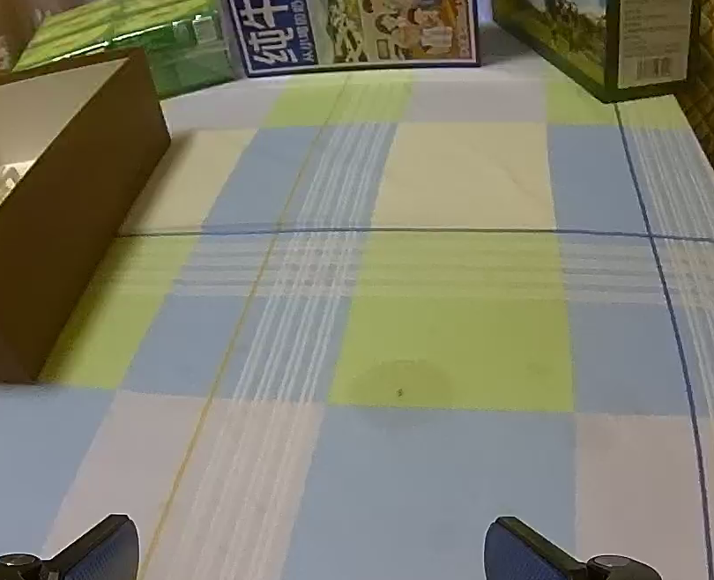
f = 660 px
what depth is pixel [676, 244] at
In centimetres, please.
46.5

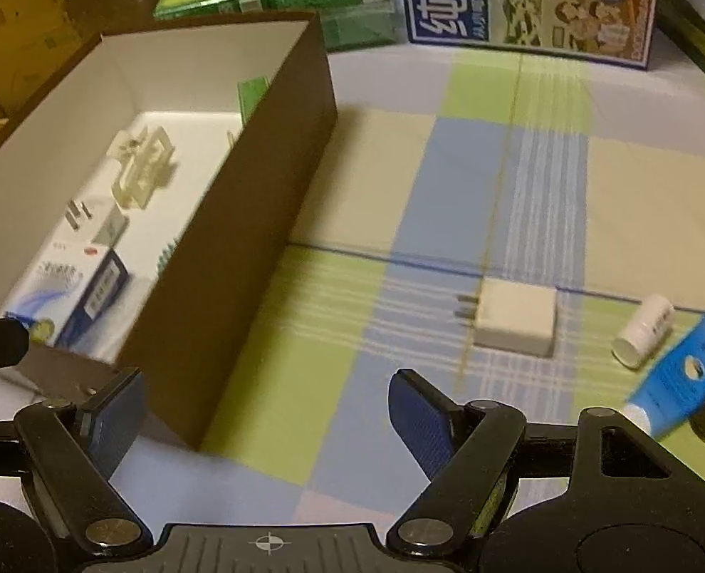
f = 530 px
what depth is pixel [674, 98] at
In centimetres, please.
46.1

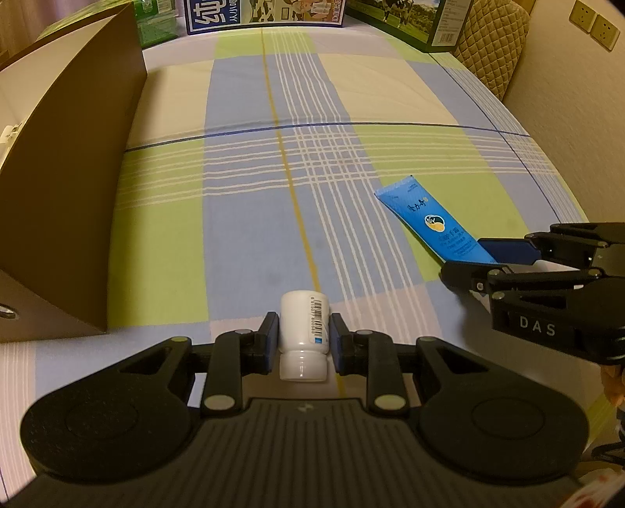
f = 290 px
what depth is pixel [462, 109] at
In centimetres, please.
32.3

